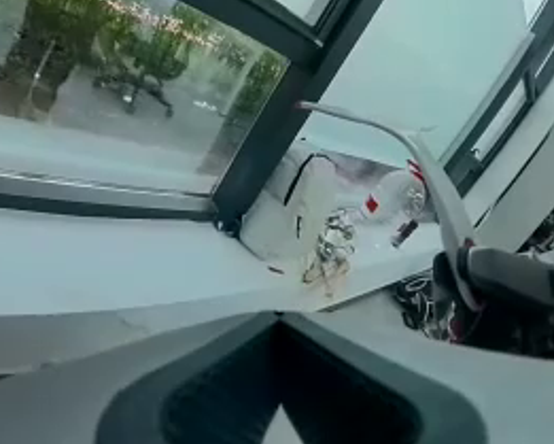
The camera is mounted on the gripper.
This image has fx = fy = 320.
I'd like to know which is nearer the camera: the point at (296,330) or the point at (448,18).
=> point at (296,330)
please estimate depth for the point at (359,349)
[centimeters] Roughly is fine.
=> 9
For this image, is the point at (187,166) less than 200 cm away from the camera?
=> yep
